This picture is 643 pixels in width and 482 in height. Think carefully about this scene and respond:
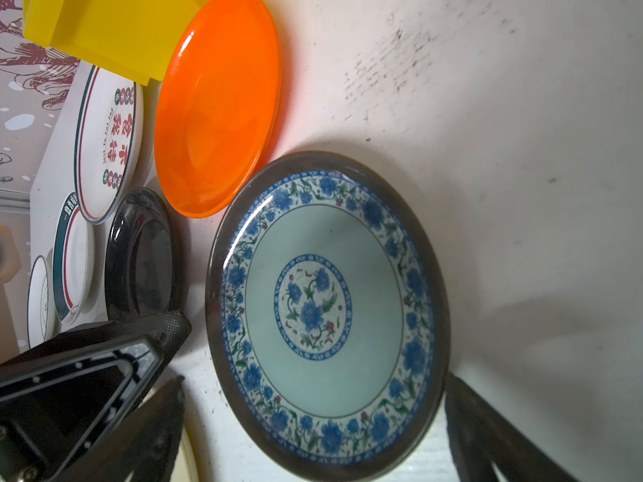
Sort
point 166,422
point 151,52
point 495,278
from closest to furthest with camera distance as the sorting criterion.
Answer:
point 166,422 → point 495,278 → point 151,52

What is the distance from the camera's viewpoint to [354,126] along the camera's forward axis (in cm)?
14.2

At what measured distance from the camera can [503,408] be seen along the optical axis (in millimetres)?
103

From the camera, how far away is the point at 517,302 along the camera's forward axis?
0.102m

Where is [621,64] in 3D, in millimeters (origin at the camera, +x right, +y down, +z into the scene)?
(96, -53, 88)

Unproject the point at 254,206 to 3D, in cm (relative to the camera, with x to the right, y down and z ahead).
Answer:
(-4.0, -1.9, 15.9)

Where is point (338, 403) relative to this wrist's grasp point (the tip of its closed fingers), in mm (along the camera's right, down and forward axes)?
(11, 26, 40)

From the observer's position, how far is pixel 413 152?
0.409 feet

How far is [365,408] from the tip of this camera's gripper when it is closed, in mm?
47

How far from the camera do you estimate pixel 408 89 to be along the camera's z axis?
0.416 feet

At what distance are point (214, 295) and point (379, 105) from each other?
0.472 ft

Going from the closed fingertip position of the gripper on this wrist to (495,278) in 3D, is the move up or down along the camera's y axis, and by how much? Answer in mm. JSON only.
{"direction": "up", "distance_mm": 36}

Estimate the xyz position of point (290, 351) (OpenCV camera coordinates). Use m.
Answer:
(-0.018, 0.057, 0.151)

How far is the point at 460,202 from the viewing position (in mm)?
113

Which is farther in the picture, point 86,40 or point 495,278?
point 86,40

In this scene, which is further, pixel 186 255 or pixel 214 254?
pixel 186 255

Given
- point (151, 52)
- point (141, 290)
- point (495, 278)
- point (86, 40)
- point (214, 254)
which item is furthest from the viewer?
point (141, 290)

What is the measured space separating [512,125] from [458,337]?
0.080 metres

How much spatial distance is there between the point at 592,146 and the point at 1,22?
2.392ft

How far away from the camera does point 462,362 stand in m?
0.111

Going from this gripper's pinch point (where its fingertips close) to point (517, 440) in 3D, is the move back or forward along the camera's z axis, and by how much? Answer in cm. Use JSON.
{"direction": "back", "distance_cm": 2.7}

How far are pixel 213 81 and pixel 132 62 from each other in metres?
0.097

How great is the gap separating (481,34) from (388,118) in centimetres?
4.5

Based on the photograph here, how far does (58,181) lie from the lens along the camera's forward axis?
20.22 inches

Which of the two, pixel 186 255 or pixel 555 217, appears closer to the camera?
pixel 555 217

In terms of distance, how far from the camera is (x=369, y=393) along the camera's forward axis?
0.127m

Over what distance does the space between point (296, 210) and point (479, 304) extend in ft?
0.307
